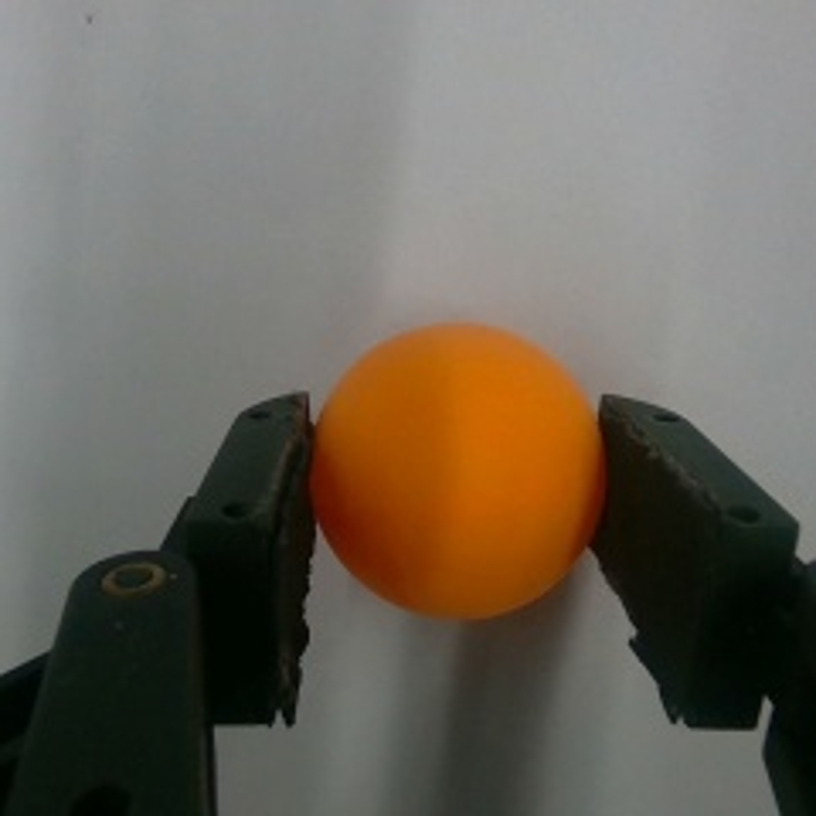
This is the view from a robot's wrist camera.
A grasp on the orange ball requires a jaw opening of about 3 cm.
